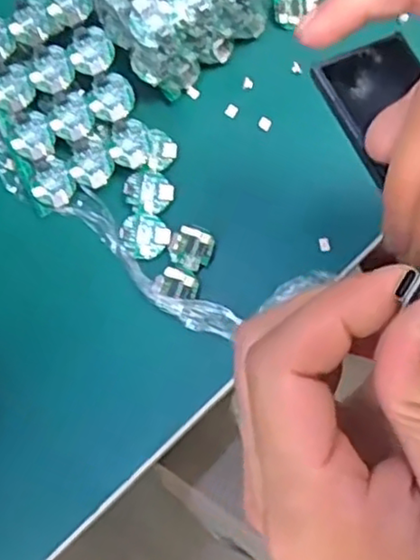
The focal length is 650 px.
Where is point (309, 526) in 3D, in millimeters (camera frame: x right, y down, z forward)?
(25, 60, 158)

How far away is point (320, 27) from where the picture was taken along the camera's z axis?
0.203 m

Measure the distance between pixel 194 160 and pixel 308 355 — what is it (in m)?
0.210

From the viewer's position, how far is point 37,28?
0.348m

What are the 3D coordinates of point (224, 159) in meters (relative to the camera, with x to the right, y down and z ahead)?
(0.009, -0.066, 0.353)

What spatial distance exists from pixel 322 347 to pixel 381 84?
0.112 m

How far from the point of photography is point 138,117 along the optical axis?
35.3 cm

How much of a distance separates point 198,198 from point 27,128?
9.8 cm

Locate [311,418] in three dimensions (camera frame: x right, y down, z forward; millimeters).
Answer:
(25, 34, 159)

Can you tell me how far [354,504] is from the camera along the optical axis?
0.156m

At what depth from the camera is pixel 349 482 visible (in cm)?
15.8

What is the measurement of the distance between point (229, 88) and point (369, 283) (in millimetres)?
219

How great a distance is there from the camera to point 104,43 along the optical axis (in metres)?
0.344

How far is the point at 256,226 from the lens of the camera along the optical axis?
0.345m

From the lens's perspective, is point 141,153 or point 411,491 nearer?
point 411,491

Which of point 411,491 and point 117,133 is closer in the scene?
point 411,491

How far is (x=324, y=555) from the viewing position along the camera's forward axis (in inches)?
6.25

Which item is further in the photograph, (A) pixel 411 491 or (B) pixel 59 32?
(B) pixel 59 32

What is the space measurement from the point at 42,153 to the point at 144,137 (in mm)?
56

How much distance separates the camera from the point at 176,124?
357 millimetres

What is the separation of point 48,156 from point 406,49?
0.675ft
